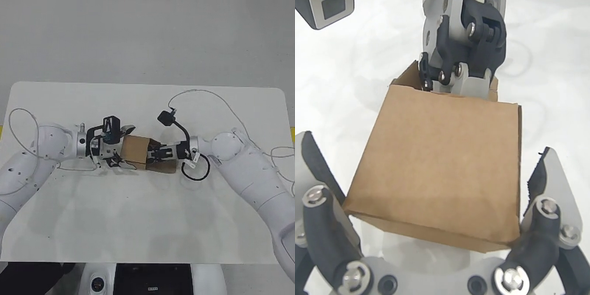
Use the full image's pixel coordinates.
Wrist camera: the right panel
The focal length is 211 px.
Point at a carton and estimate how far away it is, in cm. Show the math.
Pixel: (439, 161)
Opposite edges: (361, 159), (519, 167)
Apparent size = √((519 − 361)² + (167 − 159)²) = 158 px
Real size ≈ 7.9 cm
Depth = focal length × real size ÷ apparent size = 211 × 7.9 ÷ 158 = 10.6 cm
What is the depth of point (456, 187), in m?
0.096
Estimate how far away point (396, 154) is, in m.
0.104
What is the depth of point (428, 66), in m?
0.161
